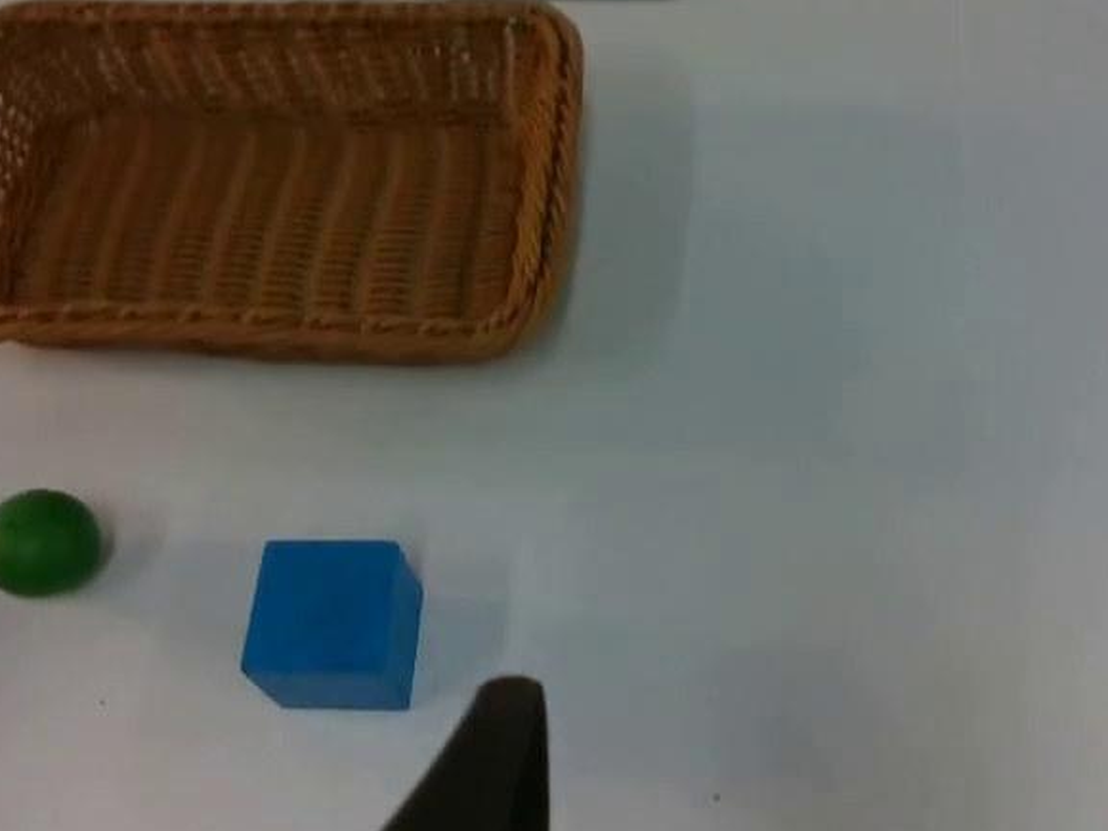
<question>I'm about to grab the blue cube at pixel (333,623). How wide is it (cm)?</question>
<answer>6.3</answer>
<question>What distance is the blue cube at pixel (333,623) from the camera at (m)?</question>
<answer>0.403</answer>
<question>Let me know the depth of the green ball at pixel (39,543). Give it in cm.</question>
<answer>44.4</answer>
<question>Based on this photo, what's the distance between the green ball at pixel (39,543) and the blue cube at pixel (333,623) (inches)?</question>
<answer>5.1</answer>
